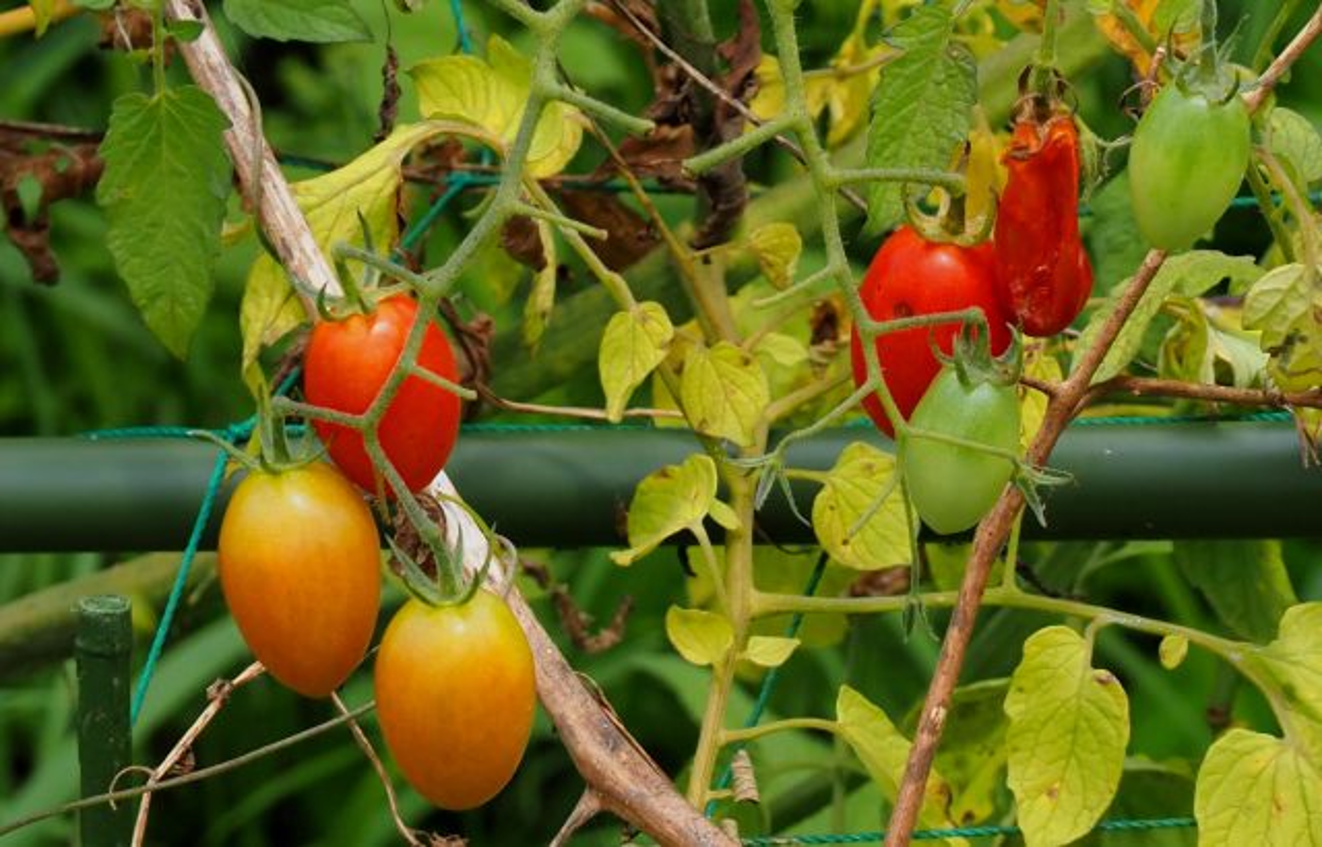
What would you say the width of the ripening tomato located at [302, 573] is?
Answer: 1.1 inches
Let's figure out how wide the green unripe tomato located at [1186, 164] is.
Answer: 0.8 inches
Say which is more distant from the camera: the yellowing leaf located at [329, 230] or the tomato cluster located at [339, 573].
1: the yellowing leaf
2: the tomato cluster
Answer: 1
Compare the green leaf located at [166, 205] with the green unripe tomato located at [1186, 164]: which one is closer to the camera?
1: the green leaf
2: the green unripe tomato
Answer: 2
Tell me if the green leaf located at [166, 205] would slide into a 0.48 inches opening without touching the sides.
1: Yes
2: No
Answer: 2
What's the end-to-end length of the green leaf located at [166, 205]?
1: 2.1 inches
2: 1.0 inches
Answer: 1
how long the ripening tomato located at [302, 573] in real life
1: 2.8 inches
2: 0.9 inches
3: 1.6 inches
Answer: 3
